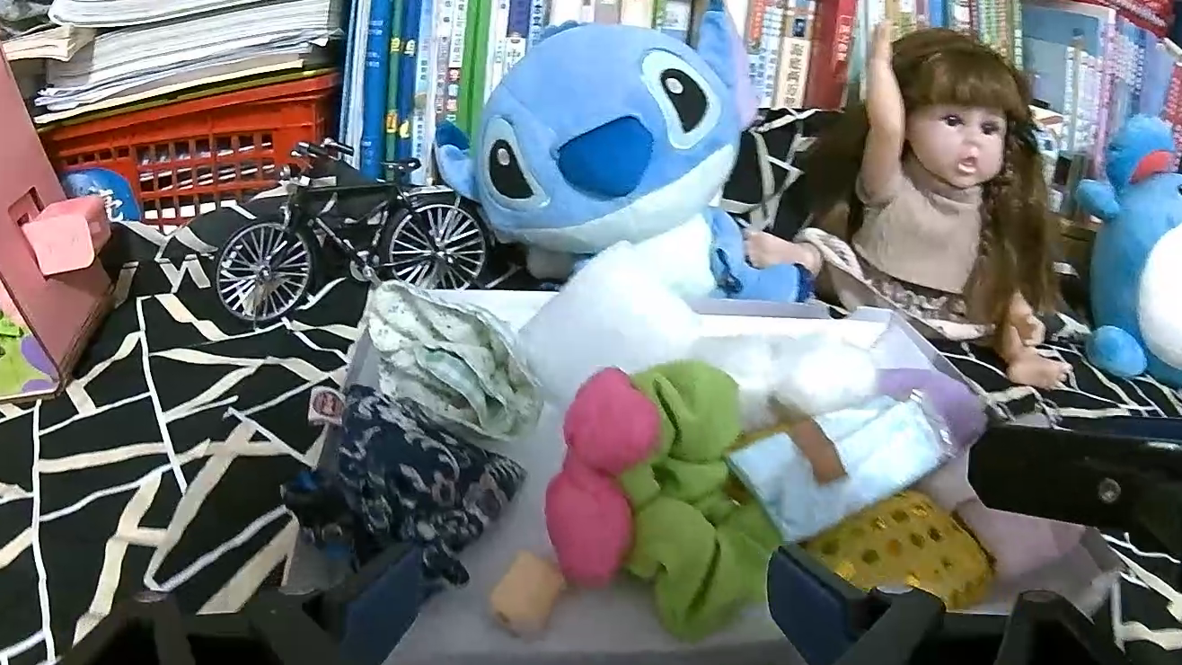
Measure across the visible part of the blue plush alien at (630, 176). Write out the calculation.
Real span ≈ 14.4 cm
Edges: (488, 220), (737, 145)
Apparent span = √((737 - 488)² + (220 - 145)²) = 260 px
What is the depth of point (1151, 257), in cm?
39.9
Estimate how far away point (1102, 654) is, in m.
0.065
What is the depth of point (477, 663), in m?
0.166
